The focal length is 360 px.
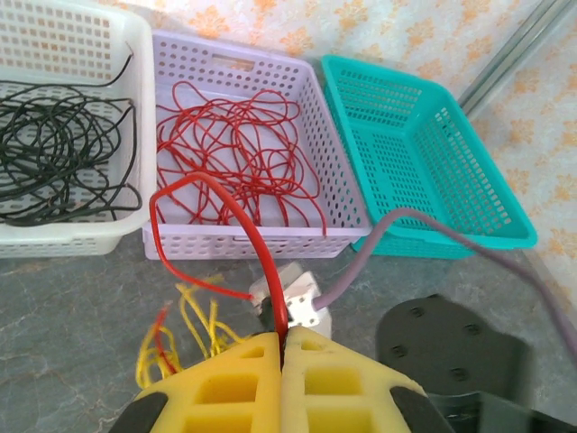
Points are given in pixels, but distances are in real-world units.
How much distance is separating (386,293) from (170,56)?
45.5 centimetres

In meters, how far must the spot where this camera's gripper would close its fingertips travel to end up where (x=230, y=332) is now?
0.290

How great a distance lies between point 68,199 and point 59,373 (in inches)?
7.07

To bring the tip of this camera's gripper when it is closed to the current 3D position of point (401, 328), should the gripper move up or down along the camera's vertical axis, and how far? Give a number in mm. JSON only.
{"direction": "down", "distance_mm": 22}

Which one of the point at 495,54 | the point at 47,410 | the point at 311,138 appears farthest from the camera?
the point at 495,54

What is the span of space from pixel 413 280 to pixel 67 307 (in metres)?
0.418

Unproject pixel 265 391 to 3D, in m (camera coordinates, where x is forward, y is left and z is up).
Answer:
(0.062, 0.003, -0.031)

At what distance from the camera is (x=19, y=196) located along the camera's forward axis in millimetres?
355

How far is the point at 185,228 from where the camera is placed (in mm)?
328

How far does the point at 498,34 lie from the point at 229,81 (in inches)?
20.02

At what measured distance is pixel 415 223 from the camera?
1.835ft

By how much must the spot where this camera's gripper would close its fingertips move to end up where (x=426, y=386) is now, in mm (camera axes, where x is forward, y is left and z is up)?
(60, -61, -39)

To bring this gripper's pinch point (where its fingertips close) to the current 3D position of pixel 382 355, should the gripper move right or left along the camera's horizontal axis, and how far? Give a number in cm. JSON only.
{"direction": "right", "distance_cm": 4.6}

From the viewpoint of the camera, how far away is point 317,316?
0.773 feet

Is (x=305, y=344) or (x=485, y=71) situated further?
(x=485, y=71)

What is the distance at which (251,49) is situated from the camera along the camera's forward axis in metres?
0.569

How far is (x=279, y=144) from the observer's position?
55.8 cm

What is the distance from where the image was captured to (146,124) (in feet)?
1.166

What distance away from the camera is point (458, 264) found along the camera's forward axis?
1.775 feet

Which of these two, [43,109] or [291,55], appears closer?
[43,109]

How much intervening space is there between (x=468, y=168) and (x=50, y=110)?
1.976ft

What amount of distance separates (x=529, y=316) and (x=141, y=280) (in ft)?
1.800

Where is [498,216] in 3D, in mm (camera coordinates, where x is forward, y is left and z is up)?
(512, -311, 2)

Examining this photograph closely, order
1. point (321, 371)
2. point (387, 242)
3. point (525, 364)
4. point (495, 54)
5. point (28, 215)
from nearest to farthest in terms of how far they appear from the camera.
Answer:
point (321, 371) → point (525, 364) → point (28, 215) → point (387, 242) → point (495, 54)

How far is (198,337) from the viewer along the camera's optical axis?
35.5cm

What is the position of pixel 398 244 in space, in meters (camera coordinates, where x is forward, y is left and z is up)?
(0.445, -0.143, -0.035)

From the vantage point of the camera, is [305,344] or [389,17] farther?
[389,17]
